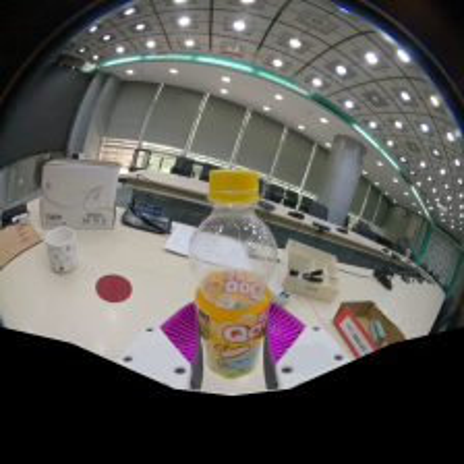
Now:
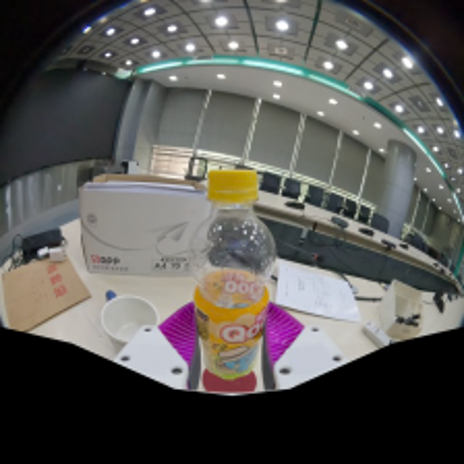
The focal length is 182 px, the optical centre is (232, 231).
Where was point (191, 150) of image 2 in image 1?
[137, 142]
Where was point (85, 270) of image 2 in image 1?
[41, 227]
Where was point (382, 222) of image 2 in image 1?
[321, 210]
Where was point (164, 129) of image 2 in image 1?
[114, 121]
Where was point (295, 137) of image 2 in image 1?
[238, 131]
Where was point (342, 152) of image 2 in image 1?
[286, 145]
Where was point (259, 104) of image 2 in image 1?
[207, 98]
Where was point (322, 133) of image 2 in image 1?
[266, 127]
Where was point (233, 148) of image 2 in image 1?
[176, 140]
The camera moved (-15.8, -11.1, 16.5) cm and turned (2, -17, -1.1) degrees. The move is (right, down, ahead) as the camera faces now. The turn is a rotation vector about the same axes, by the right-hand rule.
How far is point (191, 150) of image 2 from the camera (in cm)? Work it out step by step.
Same point in image 1: (137, 142)
Lens distortion: too large to triangulate
Depth ≈ 460.5 cm
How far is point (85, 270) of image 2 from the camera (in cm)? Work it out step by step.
Same point in image 1: (41, 227)
Lens distortion: too large to triangulate
Depth ≈ 35.1 cm
